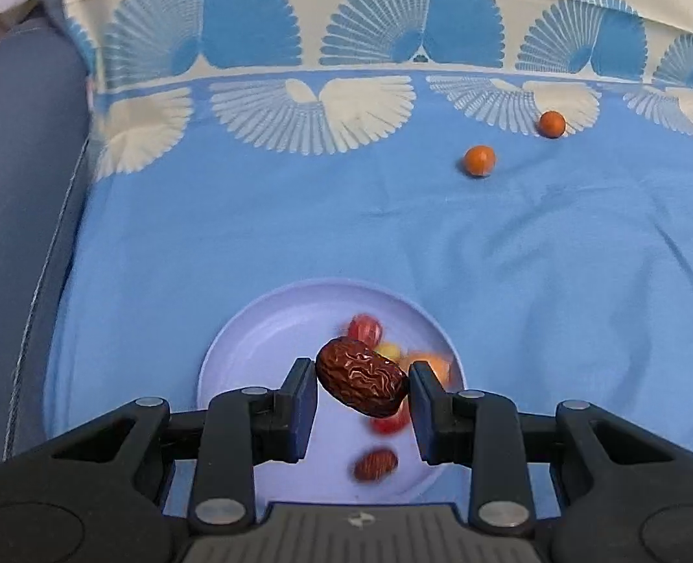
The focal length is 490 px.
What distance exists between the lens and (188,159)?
1.779 feet

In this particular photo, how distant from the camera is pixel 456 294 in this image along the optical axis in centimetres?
42.8

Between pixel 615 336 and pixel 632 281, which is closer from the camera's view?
pixel 615 336

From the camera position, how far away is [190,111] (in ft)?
1.92

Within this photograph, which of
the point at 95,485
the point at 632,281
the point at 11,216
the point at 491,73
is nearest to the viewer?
the point at 95,485

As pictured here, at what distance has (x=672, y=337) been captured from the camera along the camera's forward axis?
38.3 cm

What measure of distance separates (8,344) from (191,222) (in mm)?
229

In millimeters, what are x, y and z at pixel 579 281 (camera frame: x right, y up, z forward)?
(226, -2, 430)

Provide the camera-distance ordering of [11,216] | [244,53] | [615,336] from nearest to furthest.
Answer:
[11,216], [615,336], [244,53]

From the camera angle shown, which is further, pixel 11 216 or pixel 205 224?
pixel 205 224

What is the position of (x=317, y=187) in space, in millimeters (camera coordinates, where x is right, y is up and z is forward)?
(-31, 100, 512)

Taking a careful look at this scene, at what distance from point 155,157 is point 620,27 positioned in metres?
0.74

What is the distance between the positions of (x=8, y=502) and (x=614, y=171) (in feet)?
2.10

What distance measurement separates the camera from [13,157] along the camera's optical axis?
1.192 ft

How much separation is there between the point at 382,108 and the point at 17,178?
44.2 centimetres

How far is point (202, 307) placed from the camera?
0.41 metres

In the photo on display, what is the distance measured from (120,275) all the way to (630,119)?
2.339 feet

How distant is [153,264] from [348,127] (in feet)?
0.95

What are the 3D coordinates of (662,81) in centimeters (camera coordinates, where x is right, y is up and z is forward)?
(57.8, 36.0, 68.9)

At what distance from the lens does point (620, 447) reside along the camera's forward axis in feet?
0.26

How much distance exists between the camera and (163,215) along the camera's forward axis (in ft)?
1.59

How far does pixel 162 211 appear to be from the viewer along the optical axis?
19.25 inches
